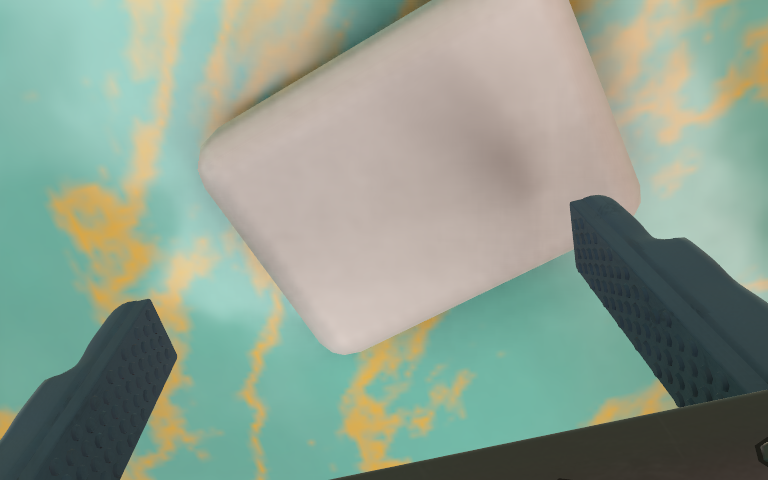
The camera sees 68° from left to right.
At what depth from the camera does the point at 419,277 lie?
18.3 cm

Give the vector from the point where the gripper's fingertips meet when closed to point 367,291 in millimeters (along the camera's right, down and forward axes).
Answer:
(0, 5, 32)

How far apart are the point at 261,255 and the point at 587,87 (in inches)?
4.28

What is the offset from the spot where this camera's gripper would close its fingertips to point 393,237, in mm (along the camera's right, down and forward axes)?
(8, -12, 24)

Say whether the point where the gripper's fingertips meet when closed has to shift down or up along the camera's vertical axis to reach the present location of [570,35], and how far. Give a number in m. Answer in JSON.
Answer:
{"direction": "up", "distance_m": 0.067}

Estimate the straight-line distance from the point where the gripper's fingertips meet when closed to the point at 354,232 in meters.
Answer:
0.027

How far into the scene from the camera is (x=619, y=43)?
18.3cm

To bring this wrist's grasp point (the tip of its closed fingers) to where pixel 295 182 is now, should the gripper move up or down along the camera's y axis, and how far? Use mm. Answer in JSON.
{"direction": "up", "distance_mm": 28}

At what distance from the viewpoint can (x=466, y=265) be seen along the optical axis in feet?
0.595

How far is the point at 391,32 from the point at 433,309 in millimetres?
87

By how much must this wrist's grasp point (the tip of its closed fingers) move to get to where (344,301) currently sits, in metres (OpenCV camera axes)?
(-0.007, 0.009, 0.033)

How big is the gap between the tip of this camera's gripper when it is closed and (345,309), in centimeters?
3.7

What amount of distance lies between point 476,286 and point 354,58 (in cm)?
8.0

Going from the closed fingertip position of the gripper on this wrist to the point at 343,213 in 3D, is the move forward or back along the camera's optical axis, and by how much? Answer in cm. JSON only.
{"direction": "forward", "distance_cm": 2.0}

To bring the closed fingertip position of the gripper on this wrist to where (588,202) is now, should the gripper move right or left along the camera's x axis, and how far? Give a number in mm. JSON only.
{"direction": "right", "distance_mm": 55}

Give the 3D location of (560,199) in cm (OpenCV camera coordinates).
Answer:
(5.3, -1.2, 17.3)

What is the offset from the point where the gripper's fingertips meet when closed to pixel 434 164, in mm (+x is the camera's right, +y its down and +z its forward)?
(20, -33, 15)

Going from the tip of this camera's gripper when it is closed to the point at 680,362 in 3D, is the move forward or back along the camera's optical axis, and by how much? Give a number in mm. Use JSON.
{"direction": "back", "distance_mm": 55}

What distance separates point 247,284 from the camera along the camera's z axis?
0.216 meters

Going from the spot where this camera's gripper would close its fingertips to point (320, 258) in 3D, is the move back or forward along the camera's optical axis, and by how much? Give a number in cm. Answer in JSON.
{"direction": "forward", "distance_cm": 2.7}
